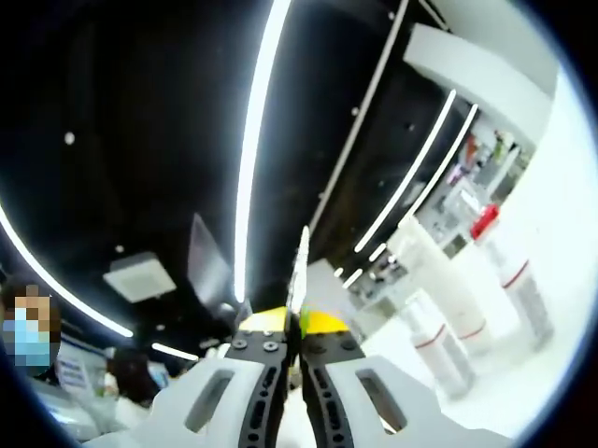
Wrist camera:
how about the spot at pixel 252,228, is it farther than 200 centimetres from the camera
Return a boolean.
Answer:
True
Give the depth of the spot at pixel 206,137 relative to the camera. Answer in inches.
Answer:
74
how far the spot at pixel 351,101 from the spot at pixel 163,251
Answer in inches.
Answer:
139
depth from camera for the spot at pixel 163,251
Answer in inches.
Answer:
100
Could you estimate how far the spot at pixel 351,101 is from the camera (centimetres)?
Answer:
231
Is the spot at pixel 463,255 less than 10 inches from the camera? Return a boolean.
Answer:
False
